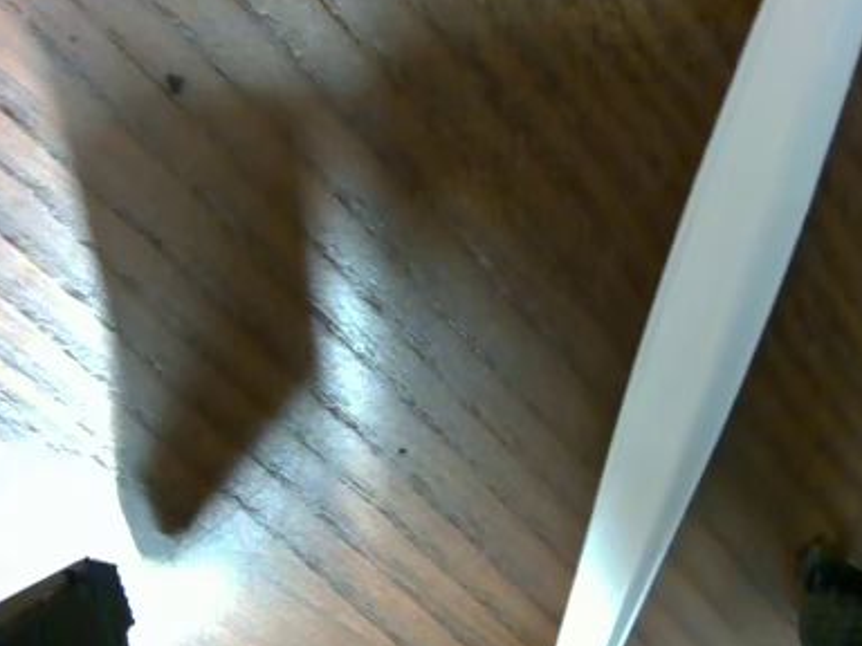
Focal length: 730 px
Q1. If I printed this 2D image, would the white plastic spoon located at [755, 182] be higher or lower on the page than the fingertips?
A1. higher

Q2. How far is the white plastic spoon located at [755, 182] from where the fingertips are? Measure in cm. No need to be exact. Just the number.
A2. 6

